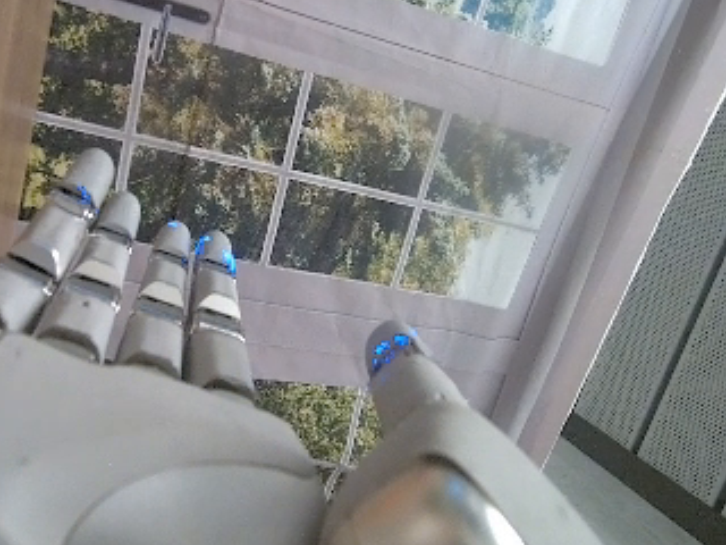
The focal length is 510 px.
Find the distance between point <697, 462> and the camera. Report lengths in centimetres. About 147.8 cm.
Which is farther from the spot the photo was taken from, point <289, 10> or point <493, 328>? Farther: point <493, 328>
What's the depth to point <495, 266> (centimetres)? 82.2 cm, roughly.
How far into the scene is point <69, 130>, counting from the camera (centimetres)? About 50.9 cm.
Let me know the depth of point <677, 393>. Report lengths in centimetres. 151.1 cm, roughly.
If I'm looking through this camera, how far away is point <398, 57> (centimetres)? The camera is 65.5 cm from point <398, 57>.
